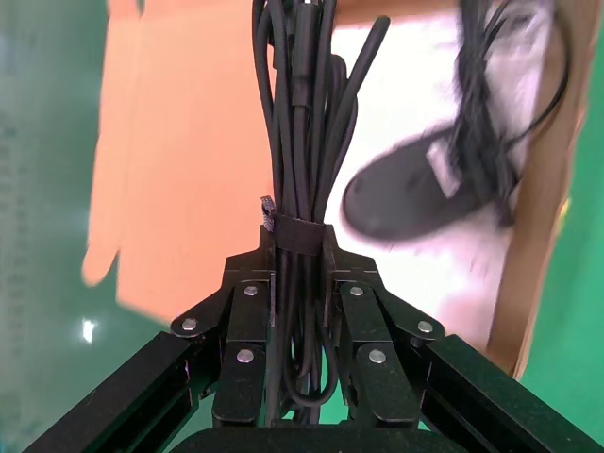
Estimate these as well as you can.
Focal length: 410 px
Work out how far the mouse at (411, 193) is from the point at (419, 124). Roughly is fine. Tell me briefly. Around 5 centimetres.
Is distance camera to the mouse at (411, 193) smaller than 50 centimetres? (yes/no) yes
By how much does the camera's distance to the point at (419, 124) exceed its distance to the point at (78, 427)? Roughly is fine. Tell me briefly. The gap is 20 centimetres.
